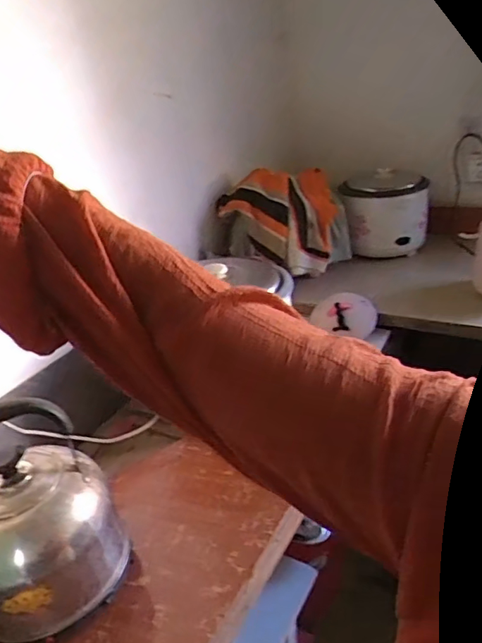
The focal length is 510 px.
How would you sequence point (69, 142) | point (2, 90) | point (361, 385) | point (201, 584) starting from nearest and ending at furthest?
point (361, 385) < point (201, 584) < point (2, 90) < point (69, 142)

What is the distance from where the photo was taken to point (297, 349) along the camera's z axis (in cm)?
25.0

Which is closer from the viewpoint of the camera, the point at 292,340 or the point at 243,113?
the point at 292,340

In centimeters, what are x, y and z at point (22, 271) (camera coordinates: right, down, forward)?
(-12.1, -2.8, 28.6)

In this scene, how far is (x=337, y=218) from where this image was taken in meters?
1.440

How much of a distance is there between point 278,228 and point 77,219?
1.153 m

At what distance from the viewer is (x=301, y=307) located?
1.406m

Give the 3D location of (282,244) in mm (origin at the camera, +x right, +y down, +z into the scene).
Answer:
(114, -213, 1422)

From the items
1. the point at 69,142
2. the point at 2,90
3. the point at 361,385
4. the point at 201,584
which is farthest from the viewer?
the point at 69,142

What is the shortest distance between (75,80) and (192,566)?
0.964m

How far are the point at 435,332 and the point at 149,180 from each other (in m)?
0.868

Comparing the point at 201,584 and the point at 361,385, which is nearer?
the point at 361,385

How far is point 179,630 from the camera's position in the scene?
0.687m

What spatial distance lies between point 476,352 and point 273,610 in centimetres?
74.3

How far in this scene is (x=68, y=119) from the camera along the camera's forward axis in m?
1.210

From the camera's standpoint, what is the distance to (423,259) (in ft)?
5.168

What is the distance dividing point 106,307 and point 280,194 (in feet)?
3.917

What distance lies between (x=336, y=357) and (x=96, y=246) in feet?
0.462

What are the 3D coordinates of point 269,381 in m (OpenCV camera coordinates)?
(0.014, 0.028, 0.245)

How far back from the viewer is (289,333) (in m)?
0.259

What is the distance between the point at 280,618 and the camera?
984mm

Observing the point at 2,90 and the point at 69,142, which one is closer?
the point at 2,90

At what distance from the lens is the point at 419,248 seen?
5.253 feet
